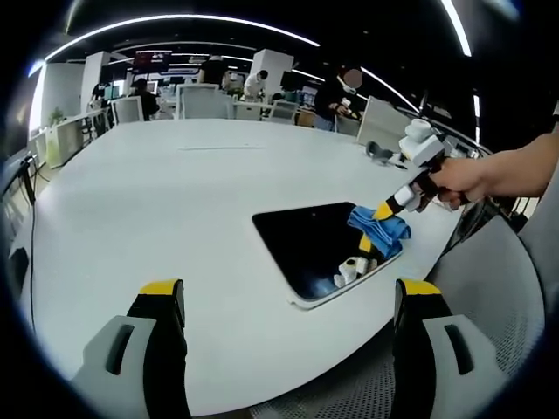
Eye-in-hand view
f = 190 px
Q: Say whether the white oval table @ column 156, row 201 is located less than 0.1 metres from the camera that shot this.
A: no
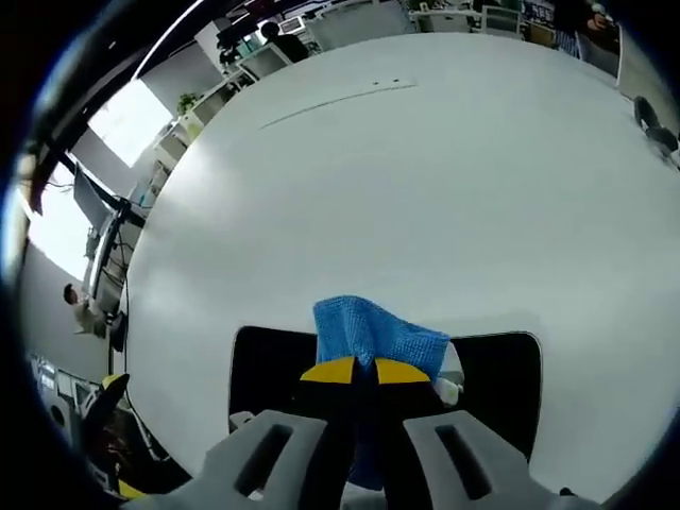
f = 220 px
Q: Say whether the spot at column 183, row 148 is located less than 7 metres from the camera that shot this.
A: yes
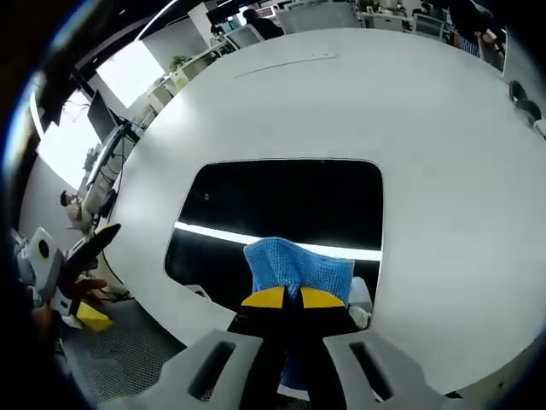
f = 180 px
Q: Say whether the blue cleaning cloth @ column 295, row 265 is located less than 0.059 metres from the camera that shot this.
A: no
